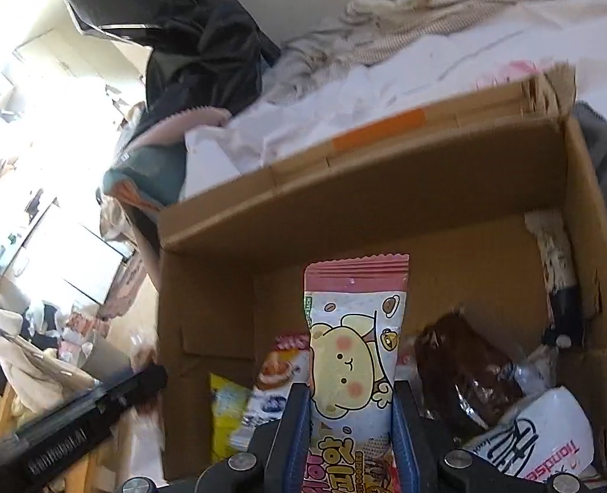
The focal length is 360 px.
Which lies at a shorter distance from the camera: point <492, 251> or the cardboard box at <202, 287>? That's point <492, 251>.
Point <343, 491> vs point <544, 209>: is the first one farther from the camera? no
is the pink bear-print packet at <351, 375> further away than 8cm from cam yes
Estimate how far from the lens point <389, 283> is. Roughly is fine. Roughly 12cm from the viewpoint.
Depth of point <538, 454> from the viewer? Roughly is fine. 9cm.
